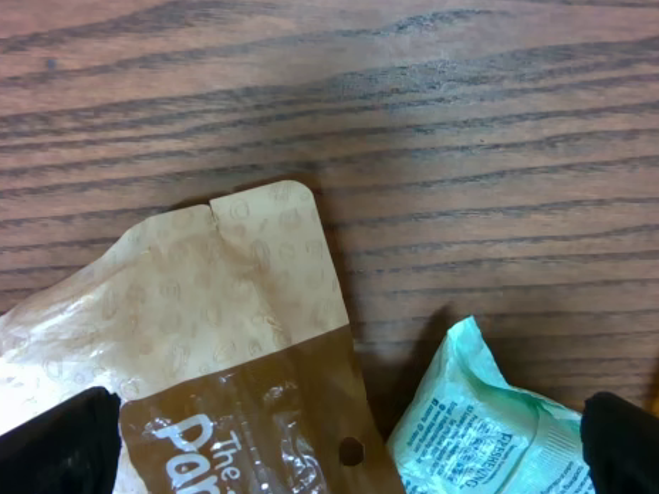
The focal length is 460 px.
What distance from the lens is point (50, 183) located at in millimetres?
146

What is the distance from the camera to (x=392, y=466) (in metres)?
0.13

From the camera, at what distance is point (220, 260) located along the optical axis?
123mm

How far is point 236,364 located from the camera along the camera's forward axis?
118 millimetres

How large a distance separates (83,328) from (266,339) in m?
0.04

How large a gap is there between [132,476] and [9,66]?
12.1 centimetres

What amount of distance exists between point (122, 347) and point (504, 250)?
0.364 ft

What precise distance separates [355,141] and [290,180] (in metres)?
0.02

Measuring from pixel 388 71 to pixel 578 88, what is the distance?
0.06 m

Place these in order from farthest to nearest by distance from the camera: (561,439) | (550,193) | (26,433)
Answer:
1. (550,193)
2. (561,439)
3. (26,433)

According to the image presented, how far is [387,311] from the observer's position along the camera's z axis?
0.15 m

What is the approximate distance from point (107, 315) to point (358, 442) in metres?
0.07

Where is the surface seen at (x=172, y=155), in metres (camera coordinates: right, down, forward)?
(-0.047, -0.028, 0.142)

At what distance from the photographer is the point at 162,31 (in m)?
0.14

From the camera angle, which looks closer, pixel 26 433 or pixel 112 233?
pixel 26 433

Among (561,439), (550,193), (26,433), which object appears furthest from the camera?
(550,193)

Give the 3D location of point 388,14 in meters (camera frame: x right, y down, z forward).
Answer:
(0.017, -0.066, 0.129)

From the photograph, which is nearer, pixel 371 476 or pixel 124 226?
pixel 371 476

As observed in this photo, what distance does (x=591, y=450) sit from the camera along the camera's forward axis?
0.09 m

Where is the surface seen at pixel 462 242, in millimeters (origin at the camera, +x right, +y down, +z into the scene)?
(41, -2, 141)

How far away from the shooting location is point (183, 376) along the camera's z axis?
0.12m

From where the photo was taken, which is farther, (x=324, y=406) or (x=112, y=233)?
(x=112, y=233)

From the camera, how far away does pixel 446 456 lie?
0.12 metres
